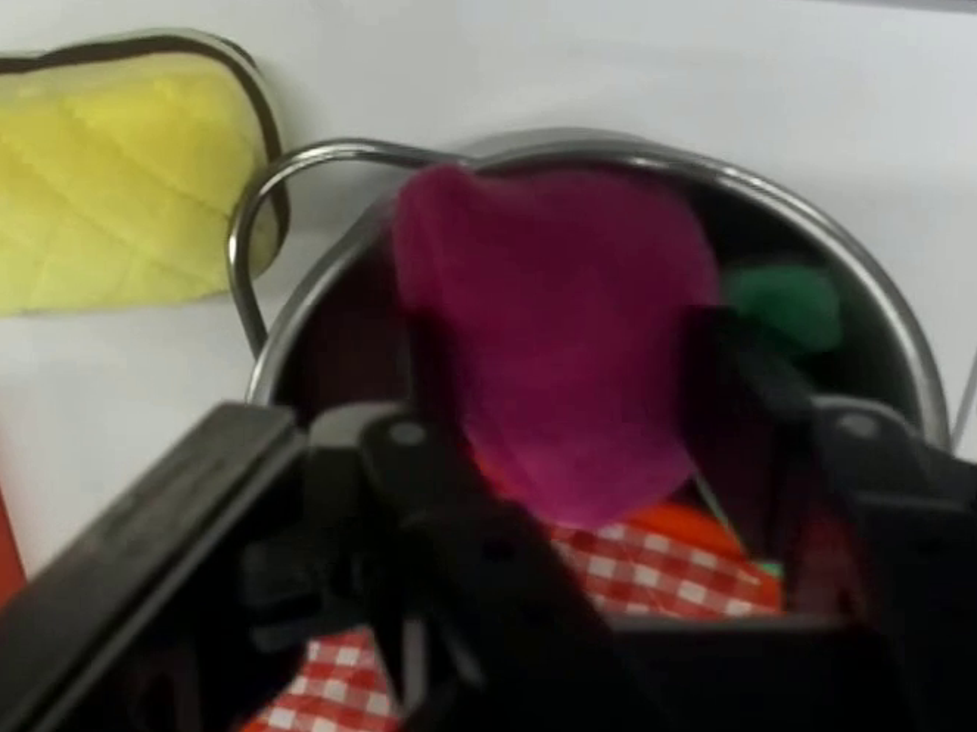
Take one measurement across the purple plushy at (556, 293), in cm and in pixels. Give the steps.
Real size ≈ 5.7 cm
Edge pixels: (556, 167), (556, 525)
Apparent size = 525 - 167 = 358 px
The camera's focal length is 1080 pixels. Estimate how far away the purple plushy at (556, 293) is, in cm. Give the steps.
Distance = focal length × real size / apparent size = 1080 × 5.7 / 358 = 17.2 cm
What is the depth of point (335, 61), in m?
0.233
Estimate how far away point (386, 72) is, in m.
0.233
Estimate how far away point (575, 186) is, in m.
0.173
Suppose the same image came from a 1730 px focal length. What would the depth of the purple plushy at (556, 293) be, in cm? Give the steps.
Distance = focal length × real size / apparent size = 1730 × 5.7 / 358 = 27.5 cm
